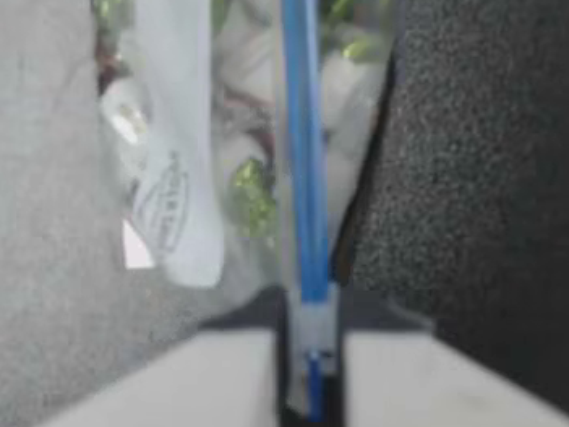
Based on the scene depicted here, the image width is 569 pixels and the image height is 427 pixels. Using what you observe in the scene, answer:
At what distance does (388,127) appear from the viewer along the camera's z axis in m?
0.18

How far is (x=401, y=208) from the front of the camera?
17.5 centimetres

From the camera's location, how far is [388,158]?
175 millimetres

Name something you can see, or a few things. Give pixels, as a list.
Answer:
- slider (313, 340)

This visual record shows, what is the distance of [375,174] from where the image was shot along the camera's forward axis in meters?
0.17

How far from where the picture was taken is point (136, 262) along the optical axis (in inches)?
6.81

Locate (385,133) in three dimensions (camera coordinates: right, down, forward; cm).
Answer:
(1.7, -1.3, 17.5)

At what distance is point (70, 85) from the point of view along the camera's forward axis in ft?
0.57

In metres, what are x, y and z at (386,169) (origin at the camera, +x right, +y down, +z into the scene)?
(0.017, -0.007, 0.175)

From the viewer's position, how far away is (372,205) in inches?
6.90

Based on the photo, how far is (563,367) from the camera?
176mm
